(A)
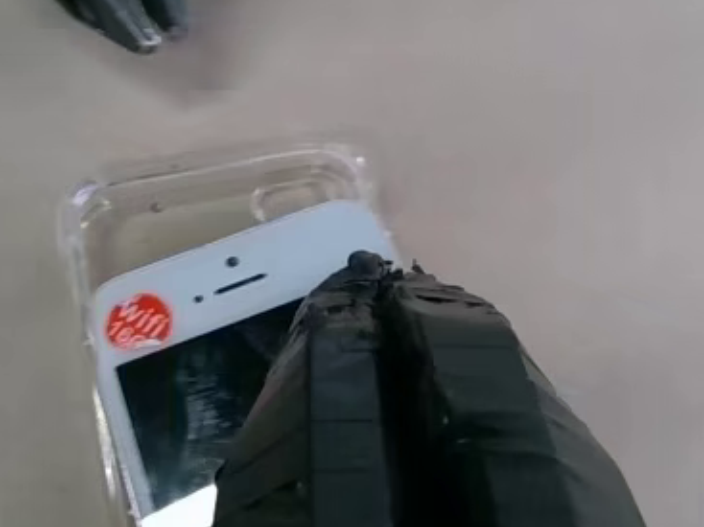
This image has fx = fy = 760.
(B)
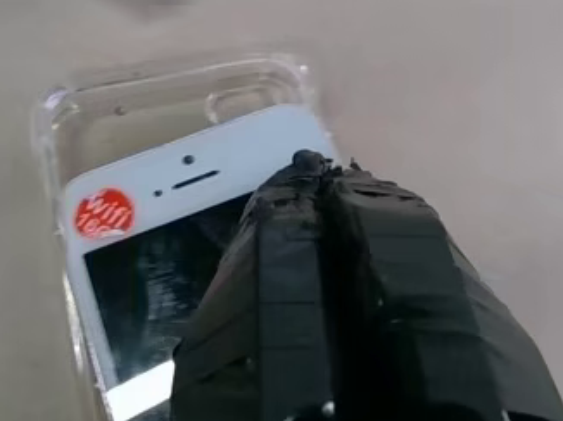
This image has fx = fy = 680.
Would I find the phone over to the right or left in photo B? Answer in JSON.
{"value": "left"}

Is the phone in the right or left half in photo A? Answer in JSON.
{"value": "left"}

